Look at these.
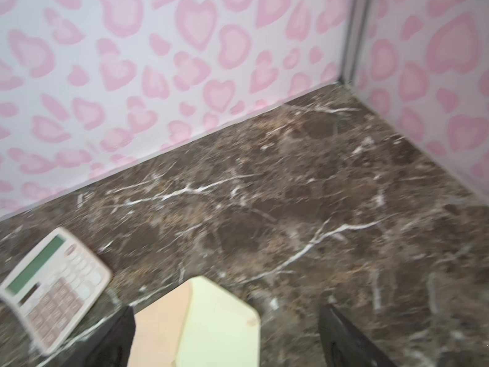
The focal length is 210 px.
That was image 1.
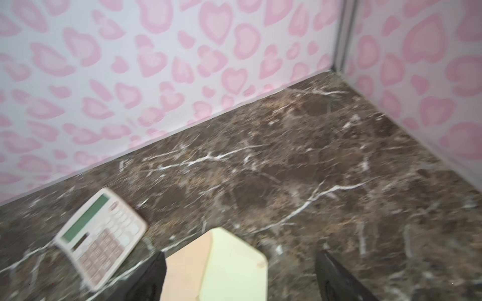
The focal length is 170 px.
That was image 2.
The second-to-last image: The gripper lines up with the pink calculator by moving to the left.
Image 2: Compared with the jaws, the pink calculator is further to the left in the image.
